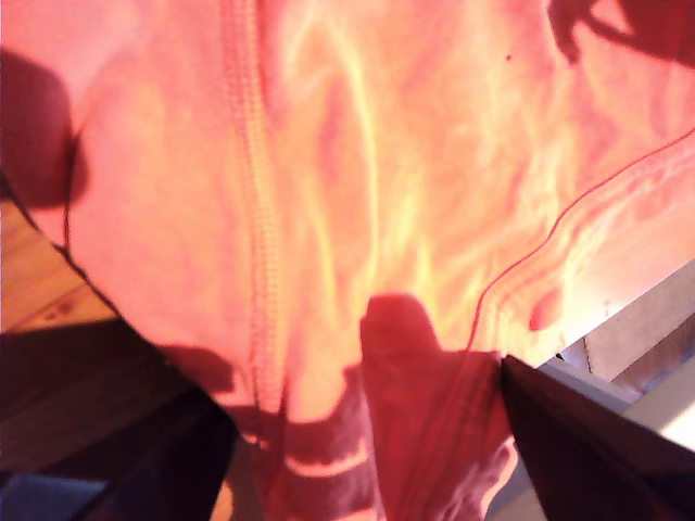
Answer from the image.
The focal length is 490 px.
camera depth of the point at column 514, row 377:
12.0 centimetres
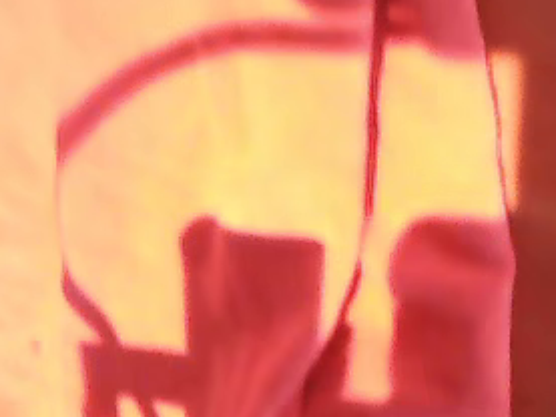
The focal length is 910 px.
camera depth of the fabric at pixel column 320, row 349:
15.6 centimetres
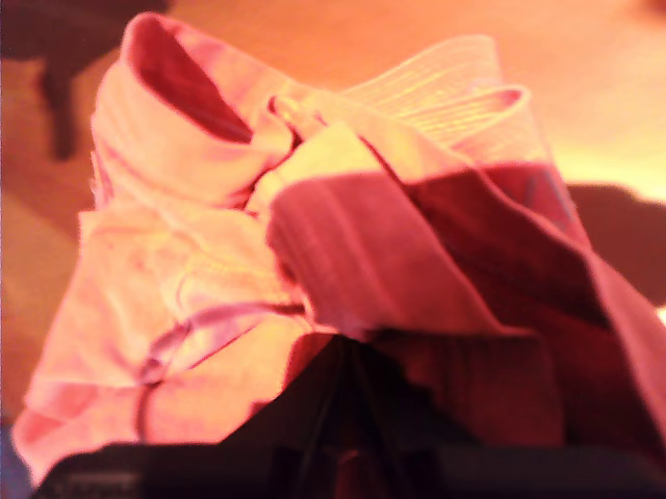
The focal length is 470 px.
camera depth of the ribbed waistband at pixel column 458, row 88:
13.1 centimetres
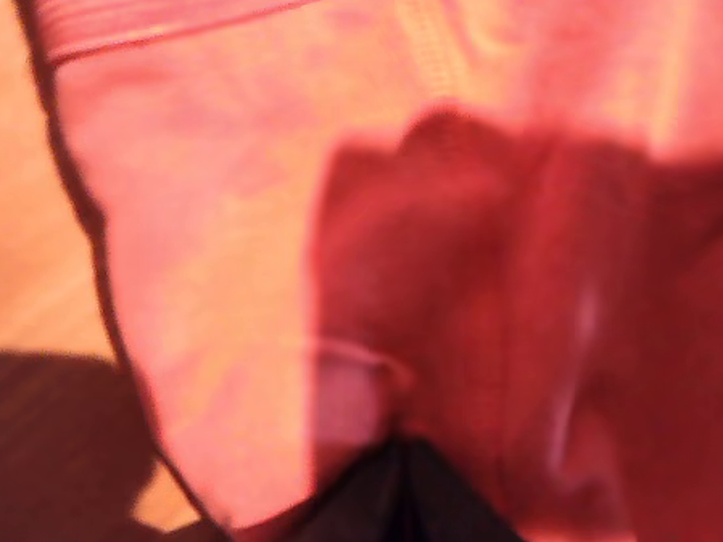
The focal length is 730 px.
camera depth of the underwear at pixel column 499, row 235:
12.3 centimetres
